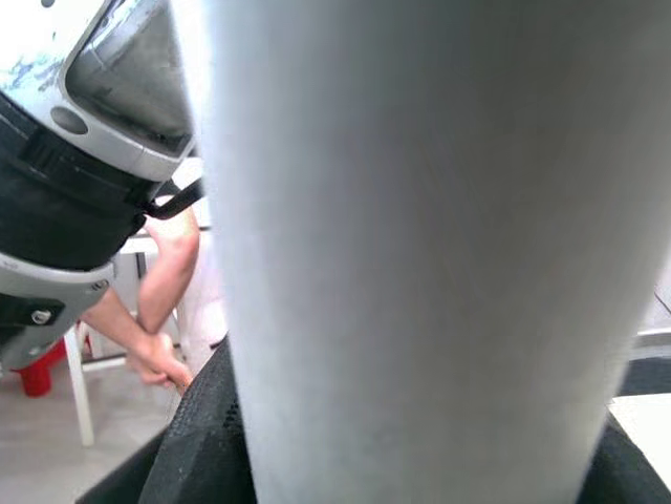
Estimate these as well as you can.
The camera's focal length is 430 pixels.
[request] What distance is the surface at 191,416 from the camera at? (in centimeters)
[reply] 6.5
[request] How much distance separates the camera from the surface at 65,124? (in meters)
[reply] 0.119
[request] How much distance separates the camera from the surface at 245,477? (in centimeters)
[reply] 6.5
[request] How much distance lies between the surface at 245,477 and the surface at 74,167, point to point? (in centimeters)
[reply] 10.6
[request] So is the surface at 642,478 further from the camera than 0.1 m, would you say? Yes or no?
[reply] no
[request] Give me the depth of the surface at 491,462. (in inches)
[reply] 2.2
